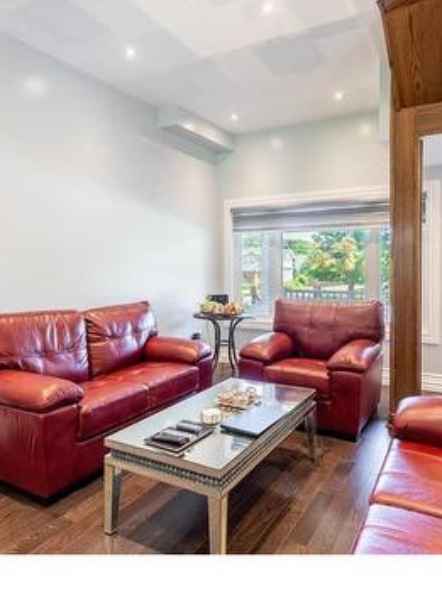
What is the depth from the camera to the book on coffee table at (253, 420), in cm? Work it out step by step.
Opposite edges: (227, 432), (283, 407)
True size parallel to the image plane: about 29.8 cm
Size in the image = sqrt((283 - 227)^2 + (432 - 407)^2) = 61 px
Focal length: about 390 px
Distance from the camera = focal length * true size / size in the image = 390 * 29.8 / 61 = 190.5 cm
